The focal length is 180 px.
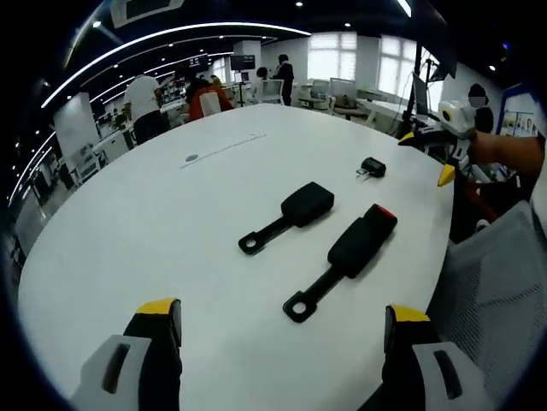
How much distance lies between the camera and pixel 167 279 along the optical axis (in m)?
0.187

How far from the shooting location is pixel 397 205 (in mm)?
294

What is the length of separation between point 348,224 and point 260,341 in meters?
0.199

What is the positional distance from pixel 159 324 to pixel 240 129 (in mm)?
622

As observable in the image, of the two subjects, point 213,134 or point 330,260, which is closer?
point 330,260

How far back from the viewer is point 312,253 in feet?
0.739

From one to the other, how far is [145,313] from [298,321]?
14.3 cm

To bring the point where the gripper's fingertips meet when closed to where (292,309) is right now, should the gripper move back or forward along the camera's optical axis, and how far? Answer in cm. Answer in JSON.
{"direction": "forward", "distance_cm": 5.7}

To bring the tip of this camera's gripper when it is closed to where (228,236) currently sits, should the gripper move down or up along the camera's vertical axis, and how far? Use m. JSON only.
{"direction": "up", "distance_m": 0.033}

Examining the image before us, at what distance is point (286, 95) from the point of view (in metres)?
2.634

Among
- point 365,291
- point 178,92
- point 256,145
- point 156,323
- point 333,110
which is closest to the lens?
point 156,323

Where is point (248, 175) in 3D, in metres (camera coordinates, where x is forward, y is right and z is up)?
(0.352, -0.066, 0.087)

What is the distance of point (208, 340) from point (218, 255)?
0.108 m

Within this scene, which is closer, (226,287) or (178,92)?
(226,287)

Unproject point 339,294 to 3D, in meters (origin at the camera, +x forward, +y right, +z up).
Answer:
(0.186, 0.067, -0.086)

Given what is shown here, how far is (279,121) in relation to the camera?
0.634 meters

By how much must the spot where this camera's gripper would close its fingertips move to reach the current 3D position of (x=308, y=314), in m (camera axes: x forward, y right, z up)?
(0.052, 0.024, -0.041)

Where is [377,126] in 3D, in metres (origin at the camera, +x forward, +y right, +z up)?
(2.148, 1.417, 1.356)

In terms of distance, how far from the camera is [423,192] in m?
0.330

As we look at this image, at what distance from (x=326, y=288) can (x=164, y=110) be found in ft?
9.226

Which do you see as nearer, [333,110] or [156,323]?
[156,323]

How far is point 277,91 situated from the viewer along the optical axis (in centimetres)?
226.6

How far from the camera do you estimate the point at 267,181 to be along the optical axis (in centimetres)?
33.7

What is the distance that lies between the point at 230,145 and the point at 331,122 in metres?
0.431

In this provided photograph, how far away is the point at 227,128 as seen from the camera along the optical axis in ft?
1.915

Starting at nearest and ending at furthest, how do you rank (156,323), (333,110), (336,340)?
1. (156,323)
2. (336,340)
3. (333,110)

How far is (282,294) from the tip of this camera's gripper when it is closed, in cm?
7.4
